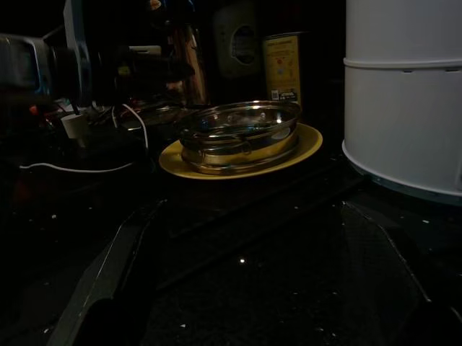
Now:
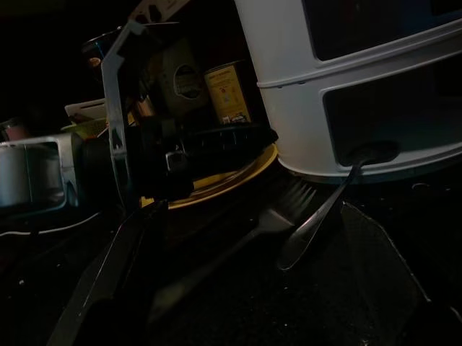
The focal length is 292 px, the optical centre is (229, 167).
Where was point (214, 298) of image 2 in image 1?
[253, 284]
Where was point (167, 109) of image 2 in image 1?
[218, 70]
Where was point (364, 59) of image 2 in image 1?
out of view
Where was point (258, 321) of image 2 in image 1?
[304, 324]
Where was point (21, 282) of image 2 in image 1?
[53, 216]
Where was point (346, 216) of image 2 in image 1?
on the gripper
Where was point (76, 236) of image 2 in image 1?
[109, 181]
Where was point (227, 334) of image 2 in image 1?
[269, 329]
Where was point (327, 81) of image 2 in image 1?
[427, 75]
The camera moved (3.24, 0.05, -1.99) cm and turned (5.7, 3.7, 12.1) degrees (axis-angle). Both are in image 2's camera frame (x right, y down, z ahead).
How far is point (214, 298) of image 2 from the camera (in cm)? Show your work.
Match in image 1: (253, 284)
Lens distortion: small
Without the rotation = (253, 284) rotated by (-5.7, -3.7, -12.1) degrees = (263, 312)
Disparity in x = 263 − 214 = 49 px
Pixels from centre = 263 − 229 = 34 px
Depth = (focal length × move right − pixels from centre × move ahead) ÷ disparity = (292 × 3.24 − 34 × (-1.99)) ÷ 49 = (946.08 − (-67.66)) ÷ 49 = 1013.74 ÷ 49 = 20.7 cm
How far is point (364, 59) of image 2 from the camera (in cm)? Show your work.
Match in image 1: out of view, so can't triangulate
Estimated depth ≈ 22.4 cm
